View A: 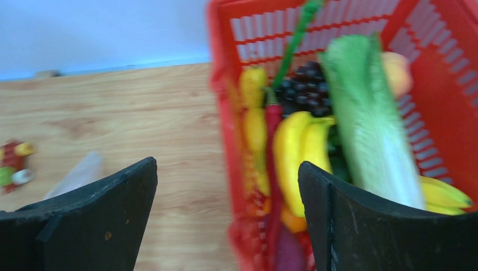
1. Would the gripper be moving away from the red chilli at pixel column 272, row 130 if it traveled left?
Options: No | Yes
Yes
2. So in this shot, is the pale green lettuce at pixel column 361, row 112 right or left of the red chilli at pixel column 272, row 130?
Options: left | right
right
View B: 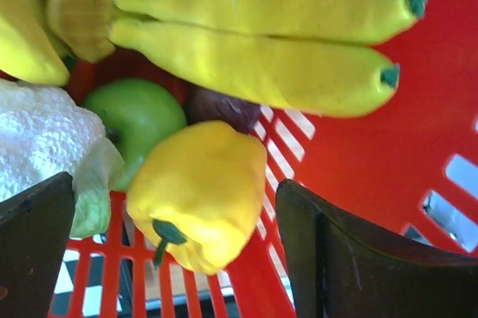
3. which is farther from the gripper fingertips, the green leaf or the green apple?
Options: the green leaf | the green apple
the green apple
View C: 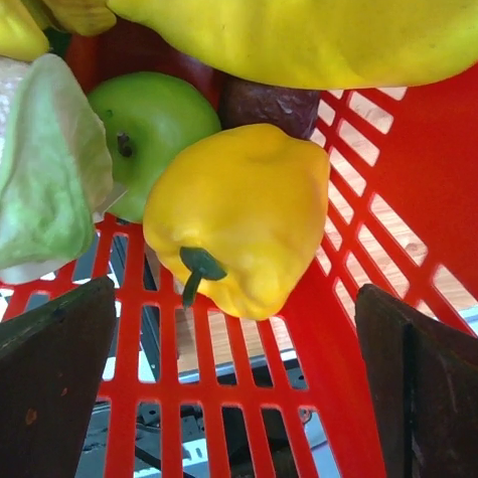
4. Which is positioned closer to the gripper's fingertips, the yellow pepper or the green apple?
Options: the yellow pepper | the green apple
the yellow pepper
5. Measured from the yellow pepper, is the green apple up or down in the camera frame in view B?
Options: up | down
up
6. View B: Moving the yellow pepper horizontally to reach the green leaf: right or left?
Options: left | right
left
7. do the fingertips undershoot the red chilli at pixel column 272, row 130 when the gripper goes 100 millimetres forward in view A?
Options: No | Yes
Yes
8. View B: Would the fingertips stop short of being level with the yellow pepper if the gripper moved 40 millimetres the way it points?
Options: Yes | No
No
